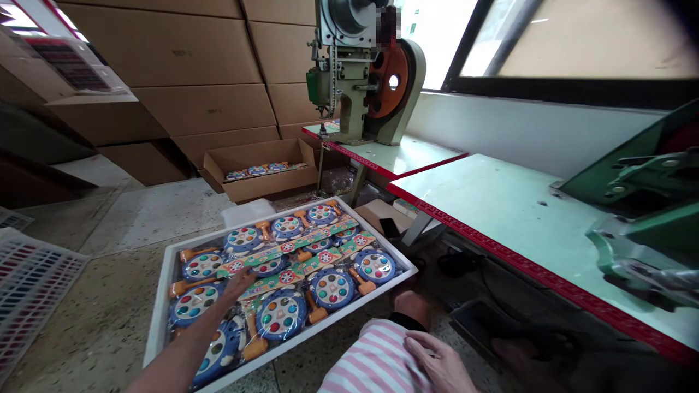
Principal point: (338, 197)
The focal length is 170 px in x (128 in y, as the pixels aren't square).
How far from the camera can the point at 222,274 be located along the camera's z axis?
64.4 cm

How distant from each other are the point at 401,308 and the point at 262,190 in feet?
3.806

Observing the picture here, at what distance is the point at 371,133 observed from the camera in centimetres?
106.5

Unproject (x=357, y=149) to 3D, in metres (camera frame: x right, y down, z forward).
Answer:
(0.102, -0.342, 0.923)

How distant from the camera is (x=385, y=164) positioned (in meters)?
0.793

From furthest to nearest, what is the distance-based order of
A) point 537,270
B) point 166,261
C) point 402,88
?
point 402,88
point 166,261
point 537,270

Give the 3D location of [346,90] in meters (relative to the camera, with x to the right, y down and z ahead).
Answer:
(0.034, -0.633, 0.762)

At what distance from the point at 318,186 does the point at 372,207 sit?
0.580 meters

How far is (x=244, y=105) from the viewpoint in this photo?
1.281 metres

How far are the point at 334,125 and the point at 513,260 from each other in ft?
4.280

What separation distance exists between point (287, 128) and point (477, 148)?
140.7cm

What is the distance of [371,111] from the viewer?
98.7 cm

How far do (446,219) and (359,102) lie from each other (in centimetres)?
80.0

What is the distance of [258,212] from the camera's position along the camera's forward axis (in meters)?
0.994

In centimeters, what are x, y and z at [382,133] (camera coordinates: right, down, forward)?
(24.5, -47.6, 95.1)

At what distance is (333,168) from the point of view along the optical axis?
4.988 feet

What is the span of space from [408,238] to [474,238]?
431mm

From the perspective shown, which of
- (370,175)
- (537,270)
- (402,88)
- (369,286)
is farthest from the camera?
(370,175)

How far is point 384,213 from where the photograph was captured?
3.609 ft

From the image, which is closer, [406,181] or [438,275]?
[406,181]

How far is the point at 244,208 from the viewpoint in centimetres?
107.3

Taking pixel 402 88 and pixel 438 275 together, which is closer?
pixel 402 88
